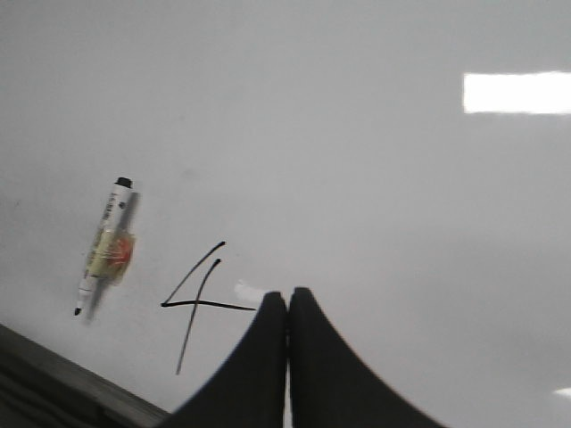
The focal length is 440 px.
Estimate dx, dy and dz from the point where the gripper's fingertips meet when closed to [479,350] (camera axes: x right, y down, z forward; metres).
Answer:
(0.113, 0.055, 0.145)

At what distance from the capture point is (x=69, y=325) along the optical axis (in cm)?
43.2

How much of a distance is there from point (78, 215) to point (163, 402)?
0.227 metres

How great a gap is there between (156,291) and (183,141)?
0.143m

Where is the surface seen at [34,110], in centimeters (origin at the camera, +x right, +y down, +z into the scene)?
(-32.2, -12.0, 55.7)

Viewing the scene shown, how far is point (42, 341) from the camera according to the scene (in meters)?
0.443

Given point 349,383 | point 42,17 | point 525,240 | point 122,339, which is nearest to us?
point 349,383

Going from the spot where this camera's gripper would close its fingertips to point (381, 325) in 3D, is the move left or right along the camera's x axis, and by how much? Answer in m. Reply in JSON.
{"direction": "right", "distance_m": 0.061}

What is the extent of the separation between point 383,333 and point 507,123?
6.25 inches

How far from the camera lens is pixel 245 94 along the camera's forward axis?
399mm

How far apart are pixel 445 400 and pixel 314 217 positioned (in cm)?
14.9

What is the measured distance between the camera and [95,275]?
1.327ft

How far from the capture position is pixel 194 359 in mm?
354

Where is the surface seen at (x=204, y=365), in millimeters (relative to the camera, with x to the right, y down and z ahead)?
(-67, 128, 349)

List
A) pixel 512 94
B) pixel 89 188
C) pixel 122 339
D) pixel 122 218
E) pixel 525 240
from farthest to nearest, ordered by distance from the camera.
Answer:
pixel 89 188 → pixel 122 218 → pixel 122 339 → pixel 512 94 → pixel 525 240

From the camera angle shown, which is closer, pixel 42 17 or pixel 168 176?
pixel 168 176

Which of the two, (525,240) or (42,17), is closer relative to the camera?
(525,240)

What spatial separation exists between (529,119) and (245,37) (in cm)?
25.8

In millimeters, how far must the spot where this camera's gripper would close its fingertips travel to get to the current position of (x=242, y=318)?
236

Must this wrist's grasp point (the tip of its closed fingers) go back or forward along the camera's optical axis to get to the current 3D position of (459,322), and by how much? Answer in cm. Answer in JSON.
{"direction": "forward", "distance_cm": 15.4}

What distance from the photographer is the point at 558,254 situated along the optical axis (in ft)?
0.835

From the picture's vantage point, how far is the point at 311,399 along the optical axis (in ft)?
0.225

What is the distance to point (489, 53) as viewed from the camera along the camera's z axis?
0.299 metres

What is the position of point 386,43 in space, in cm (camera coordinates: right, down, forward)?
(7.5, -12.5, 33.9)

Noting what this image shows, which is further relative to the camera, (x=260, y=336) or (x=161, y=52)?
(x=161, y=52)

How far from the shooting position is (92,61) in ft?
1.713

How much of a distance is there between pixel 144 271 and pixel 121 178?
0.090 meters
